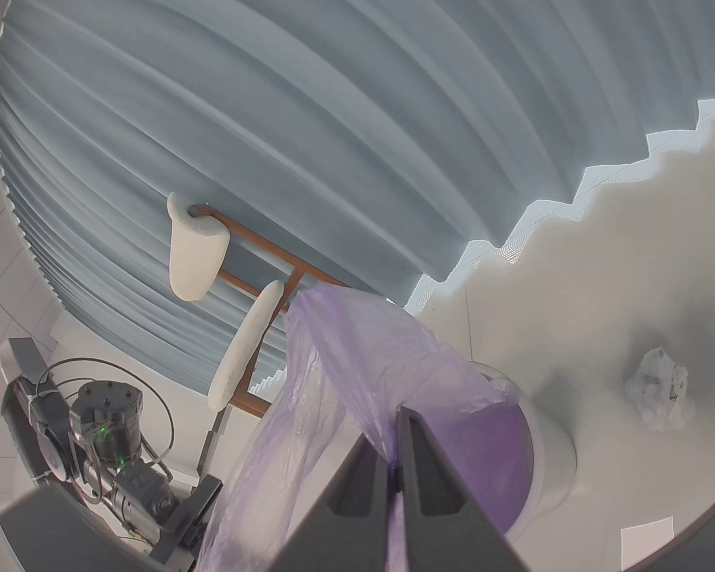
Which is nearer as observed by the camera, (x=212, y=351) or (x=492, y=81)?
(x=492, y=81)

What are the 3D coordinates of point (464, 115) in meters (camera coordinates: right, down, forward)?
(0.227, -0.388, 0.469)

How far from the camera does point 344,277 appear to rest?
83.4 cm

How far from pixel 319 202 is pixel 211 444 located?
135.89 inches

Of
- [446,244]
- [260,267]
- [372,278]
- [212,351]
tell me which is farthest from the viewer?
[212,351]

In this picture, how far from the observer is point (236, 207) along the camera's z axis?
2.256 feet

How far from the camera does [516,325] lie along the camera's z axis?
48.1 centimetres

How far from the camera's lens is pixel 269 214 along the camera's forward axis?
0.680 m

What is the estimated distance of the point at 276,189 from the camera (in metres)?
0.663

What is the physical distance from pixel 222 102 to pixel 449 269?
73.7 cm

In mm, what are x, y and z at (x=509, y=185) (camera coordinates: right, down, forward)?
(384, -266, 551)

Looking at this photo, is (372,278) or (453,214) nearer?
(453,214)

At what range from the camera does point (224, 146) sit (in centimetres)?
59.2

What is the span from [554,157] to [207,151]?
2.771ft

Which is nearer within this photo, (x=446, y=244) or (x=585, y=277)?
(x=585, y=277)

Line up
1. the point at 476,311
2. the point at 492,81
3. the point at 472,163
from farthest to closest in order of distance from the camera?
the point at 476,311 > the point at 472,163 > the point at 492,81

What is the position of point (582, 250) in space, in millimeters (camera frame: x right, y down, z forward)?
(487, -82, 417)

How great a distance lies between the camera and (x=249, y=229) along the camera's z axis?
67.8 cm

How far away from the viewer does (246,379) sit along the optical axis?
1.756 feet

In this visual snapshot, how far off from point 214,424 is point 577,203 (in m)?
3.861

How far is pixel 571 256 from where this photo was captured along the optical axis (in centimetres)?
43.5

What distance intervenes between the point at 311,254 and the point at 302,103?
1.384 feet

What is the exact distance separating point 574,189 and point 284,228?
0.771 meters
